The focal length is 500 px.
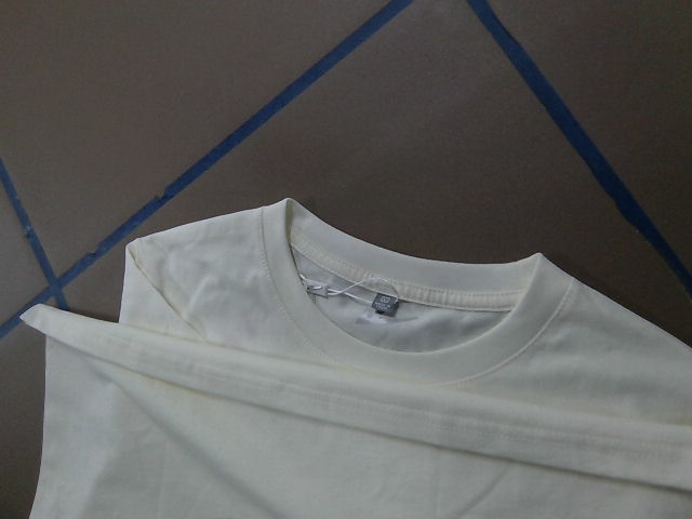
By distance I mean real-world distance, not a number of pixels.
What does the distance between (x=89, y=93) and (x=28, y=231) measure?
5.13 inches

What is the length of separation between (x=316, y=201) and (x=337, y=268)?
51 millimetres

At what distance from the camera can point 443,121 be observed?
31.3 cm

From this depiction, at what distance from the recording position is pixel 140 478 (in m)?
0.380

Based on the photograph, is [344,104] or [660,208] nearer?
[660,208]

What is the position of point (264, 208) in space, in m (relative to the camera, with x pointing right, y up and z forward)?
(-0.058, 0.035, 0.347)

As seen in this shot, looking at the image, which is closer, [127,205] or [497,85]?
[497,85]

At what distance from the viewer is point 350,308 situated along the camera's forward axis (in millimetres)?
320

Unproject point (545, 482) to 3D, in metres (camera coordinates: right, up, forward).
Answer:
(0.109, -0.123, 0.274)

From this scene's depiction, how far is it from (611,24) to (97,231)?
386mm

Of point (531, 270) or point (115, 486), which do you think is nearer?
point (531, 270)

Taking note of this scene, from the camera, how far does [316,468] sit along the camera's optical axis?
327 mm

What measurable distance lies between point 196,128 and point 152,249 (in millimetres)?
97

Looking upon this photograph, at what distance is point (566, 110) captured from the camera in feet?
0.949

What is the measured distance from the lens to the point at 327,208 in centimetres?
33.8

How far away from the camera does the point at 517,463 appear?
0.280 m

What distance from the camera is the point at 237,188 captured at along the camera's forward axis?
0.360m

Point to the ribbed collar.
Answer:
(434,356)
